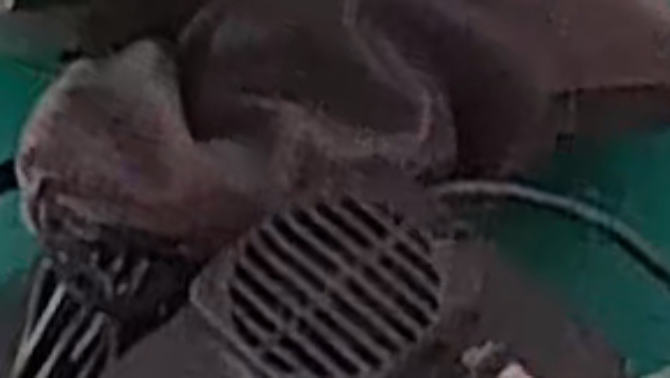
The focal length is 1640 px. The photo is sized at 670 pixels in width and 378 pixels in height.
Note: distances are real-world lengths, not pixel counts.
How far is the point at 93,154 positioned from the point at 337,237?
2.22 inches

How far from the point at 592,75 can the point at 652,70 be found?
0.013 meters

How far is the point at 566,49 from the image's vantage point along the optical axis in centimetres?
34.4

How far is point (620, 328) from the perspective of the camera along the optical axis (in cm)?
37.5

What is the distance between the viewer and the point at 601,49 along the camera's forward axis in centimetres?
34.5

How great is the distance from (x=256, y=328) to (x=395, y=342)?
0.99 inches

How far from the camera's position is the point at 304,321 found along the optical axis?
296 mm

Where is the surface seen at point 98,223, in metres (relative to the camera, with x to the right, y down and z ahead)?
(-0.046, 0.007, 0.325)

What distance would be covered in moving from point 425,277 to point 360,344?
18mm

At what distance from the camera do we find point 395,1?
1.128 feet

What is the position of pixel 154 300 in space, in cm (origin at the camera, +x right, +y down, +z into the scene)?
(-3.5, 2.2, 32.2)

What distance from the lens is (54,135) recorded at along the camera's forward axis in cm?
33.2

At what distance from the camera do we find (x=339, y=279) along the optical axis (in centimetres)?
30.0

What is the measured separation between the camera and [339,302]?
29.8 cm

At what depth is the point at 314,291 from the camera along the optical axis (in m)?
0.299

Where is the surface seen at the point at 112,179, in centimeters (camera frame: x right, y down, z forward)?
(-4.4, -0.2, 32.8)

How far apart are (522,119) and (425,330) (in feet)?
0.227
